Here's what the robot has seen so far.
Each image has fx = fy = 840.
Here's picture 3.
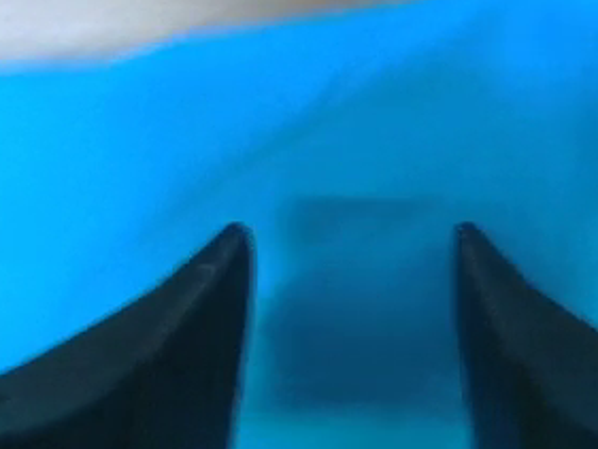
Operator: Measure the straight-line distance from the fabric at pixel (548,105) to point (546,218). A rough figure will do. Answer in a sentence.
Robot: They're about 2 centimetres apart.
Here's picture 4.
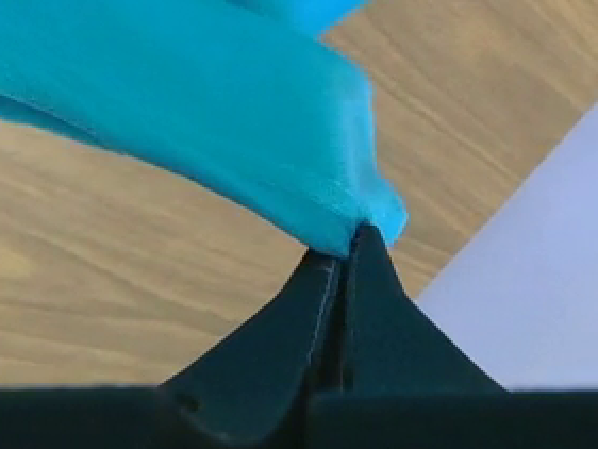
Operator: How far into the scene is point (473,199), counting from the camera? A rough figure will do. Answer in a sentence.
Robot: I'd say 36 centimetres.
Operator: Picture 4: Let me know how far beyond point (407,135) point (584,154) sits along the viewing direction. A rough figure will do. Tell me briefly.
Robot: 5 centimetres behind.
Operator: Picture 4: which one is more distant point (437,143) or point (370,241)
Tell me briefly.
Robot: point (437,143)
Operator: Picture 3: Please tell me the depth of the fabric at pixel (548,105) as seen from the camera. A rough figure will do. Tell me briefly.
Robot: About 15 centimetres.
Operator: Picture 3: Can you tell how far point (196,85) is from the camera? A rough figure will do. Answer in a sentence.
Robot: I'd estimate 16 centimetres.
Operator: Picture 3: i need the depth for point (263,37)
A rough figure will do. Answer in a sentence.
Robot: Point (263,37) sits about 16 centimetres away.
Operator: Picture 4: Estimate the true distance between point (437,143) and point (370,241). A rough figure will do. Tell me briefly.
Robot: Approximately 20 centimetres.
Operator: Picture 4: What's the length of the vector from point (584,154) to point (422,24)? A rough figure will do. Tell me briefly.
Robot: approx 13 centimetres
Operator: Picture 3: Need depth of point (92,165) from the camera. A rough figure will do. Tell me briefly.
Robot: Roughly 17 centimetres.
